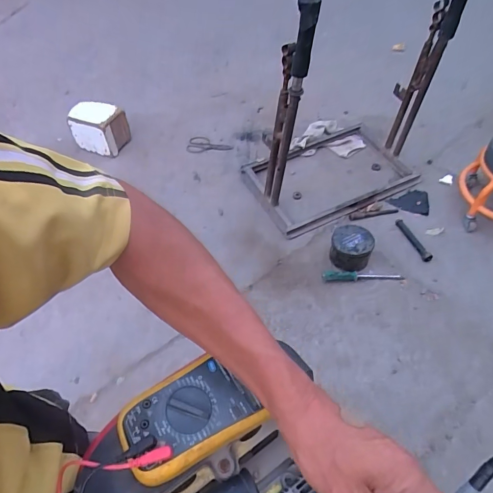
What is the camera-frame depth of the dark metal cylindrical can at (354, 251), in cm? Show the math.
Opposite edges: (351, 224), (351, 272)
Real span across the line of sight ~ 15.6 cm
Span in the image = 272 - 224 = 48 px
Focal length ~ 380 px
Distance from the camera = focal length * real span / span in the image = 380 * 15.6 / 48 = 123.5 cm
